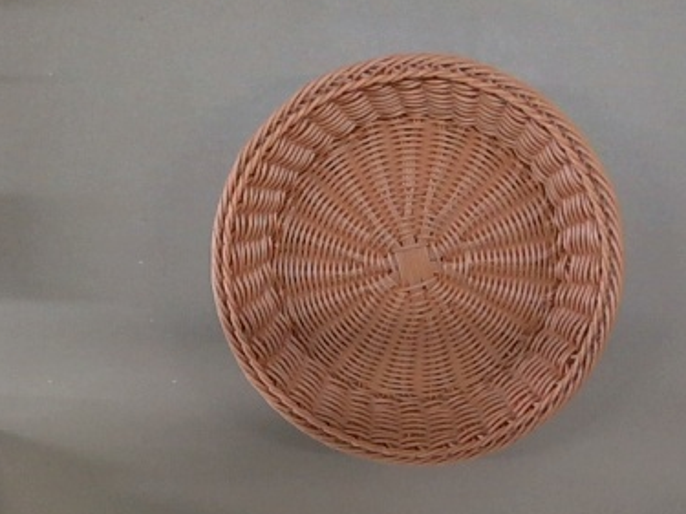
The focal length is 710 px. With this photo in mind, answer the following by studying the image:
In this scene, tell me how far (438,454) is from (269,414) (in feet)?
0.49

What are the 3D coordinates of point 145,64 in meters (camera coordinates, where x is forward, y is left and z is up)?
(0.567, 0.148, 0.143)

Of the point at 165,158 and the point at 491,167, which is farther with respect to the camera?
the point at 165,158

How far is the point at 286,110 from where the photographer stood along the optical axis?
50.3 centimetres

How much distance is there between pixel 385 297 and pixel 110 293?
22.3 centimetres

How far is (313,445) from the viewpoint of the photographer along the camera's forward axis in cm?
58.5

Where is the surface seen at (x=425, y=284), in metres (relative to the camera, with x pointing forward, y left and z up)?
(0.548, -0.064, -0.022)

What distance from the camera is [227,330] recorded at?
0.53 meters

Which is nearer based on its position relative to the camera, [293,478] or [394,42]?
[394,42]

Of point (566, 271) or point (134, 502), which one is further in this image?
point (134, 502)

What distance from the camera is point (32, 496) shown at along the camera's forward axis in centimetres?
61.5

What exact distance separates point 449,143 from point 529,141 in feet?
0.20

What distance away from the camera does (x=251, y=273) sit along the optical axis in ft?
1.79

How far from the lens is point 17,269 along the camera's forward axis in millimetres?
595

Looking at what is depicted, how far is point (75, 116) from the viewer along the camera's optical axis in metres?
0.58

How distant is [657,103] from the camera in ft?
1.74

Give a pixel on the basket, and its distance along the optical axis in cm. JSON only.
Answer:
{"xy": [418, 258], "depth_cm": 54.7}

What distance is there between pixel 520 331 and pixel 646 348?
0.11 meters
